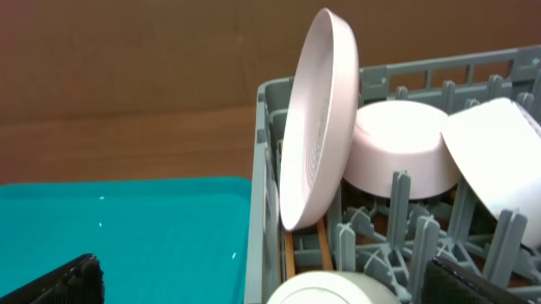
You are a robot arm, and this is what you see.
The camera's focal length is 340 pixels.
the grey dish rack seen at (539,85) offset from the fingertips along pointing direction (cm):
31.4
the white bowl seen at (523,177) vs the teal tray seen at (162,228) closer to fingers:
white bowl
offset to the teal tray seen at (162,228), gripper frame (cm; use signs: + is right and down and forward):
[-11.1, 16.1, 22.8]
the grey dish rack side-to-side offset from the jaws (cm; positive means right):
32.1
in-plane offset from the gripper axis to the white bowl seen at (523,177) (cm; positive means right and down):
[16.8, 3.4]
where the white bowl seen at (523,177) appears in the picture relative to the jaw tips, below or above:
above
